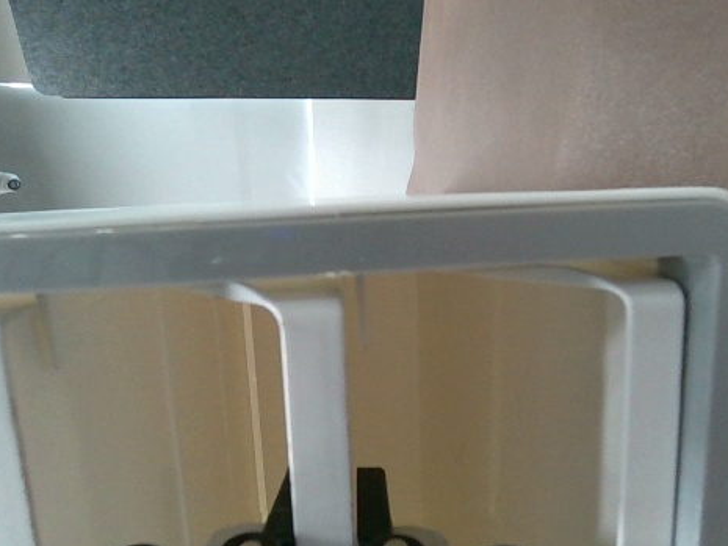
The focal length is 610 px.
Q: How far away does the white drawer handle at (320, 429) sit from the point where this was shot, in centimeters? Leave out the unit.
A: 11.5
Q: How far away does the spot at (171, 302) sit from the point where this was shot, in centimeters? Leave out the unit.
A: 22.3
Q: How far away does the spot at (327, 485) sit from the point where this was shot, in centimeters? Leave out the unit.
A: 11.7
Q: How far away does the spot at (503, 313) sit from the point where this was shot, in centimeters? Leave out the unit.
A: 23.8
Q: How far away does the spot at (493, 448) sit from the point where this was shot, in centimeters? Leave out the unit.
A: 25.7
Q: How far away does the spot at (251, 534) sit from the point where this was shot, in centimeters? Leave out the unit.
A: 12.1
